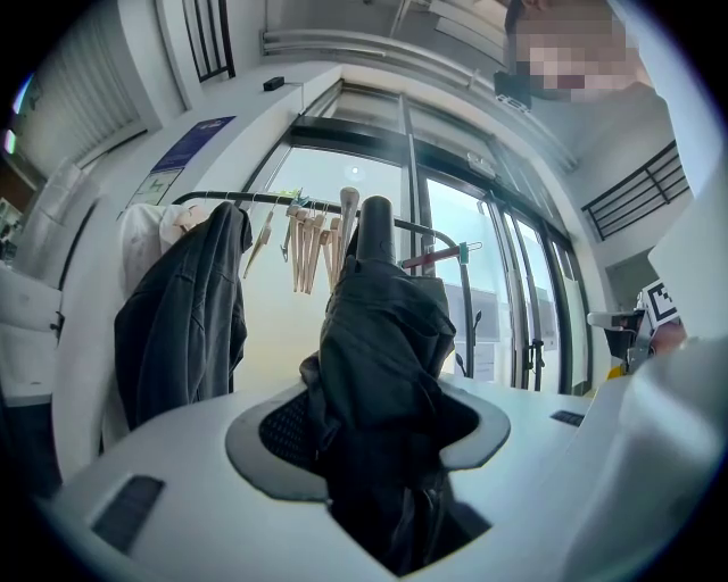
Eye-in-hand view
closer one (the point at (499, 248), the folded black umbrella at (381, 352)): the folded black umbrella at (381, 352)
camera range to the point at (383, 130): 103.3 centimetres
camera-to-point at (470, 226) distance: 102.0 centimetres
